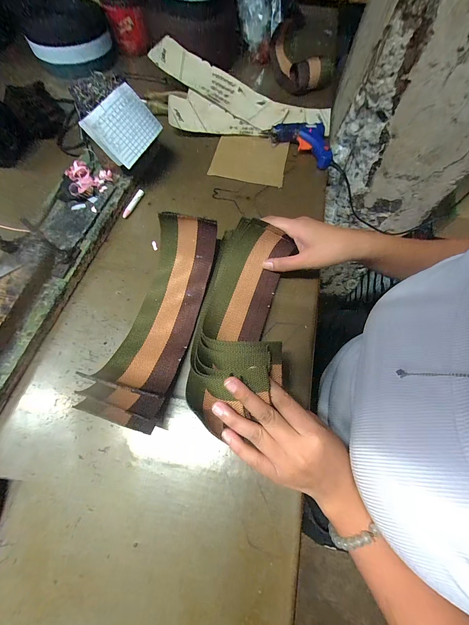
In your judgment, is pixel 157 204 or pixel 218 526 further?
pixel 157 204

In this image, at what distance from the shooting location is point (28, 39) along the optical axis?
551mm

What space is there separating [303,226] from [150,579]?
1.317ft

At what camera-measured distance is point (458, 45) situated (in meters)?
0.275

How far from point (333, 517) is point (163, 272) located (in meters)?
0.333

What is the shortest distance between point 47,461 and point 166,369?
0.155 m

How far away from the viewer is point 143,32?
58.3cm

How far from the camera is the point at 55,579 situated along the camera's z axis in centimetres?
23.2

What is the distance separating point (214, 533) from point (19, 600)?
17.9cm

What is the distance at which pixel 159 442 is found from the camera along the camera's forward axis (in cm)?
27.8

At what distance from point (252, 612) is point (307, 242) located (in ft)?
1.240

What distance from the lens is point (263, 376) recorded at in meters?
0.241

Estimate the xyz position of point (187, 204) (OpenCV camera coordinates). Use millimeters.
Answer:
(-81, -184, 426)

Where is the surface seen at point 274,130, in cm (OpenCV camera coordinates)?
(7.4, -33.8, 46.6)

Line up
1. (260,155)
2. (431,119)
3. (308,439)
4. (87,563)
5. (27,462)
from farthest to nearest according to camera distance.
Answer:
(260,155) → (431,119) → (27,462) → (87,563) → (308,439)

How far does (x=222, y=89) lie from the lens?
0.502m

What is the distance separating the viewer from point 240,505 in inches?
10.16

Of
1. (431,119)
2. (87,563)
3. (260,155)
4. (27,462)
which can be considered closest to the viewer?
(87,563)

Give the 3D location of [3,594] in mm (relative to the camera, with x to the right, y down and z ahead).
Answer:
(-209, 255, 227)

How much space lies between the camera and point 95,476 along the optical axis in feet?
0.864

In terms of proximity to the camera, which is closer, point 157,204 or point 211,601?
point 211,601

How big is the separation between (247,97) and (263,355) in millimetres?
549
